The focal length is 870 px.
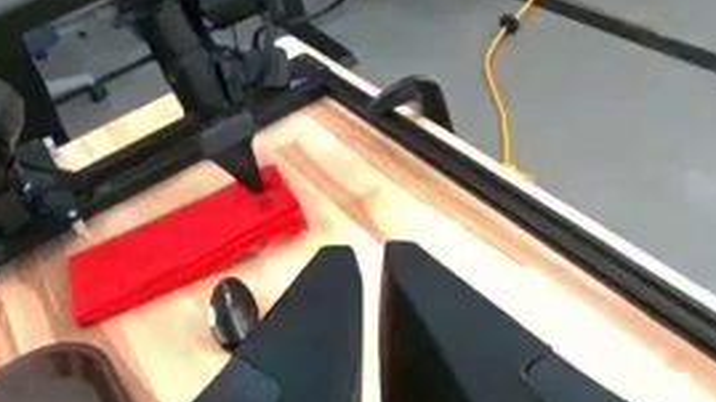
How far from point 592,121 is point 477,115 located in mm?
319

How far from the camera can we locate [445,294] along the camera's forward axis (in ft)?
0.289

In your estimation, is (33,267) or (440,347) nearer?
(440,347)

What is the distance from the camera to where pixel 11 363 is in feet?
2.341

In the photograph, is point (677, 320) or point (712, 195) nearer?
point (677, 320)

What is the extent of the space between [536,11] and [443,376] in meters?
2.922

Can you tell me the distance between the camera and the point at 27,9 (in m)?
1.135

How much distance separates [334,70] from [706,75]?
65.91 inches

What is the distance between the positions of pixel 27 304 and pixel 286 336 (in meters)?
0.784

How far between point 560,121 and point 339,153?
62.78 inches

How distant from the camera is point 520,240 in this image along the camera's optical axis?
70.7cm

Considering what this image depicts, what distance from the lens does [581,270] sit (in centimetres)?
66.6

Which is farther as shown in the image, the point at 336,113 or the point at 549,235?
the point at 336,113

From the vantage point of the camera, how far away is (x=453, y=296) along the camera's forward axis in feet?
0.287

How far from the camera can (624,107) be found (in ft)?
7.679

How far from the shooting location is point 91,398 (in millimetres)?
674

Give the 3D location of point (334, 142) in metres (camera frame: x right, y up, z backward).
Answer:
(-0.026, 0.061, -0.888)

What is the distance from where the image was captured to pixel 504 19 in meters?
2.857

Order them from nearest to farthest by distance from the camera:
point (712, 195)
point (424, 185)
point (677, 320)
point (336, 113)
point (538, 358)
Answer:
point (538, 358) → point (677, 320) → point (424, 185) → point (336, 113) → point (712, 195)

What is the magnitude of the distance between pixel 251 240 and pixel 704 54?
199.9 centimetres

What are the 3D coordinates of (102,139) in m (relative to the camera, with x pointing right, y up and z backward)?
(-0.308, 0.074, -1.012)

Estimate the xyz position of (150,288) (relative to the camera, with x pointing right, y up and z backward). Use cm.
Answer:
(-18.6, -7.8, -76.2)

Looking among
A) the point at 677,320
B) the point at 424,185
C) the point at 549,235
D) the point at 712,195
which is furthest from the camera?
the point at 712,195
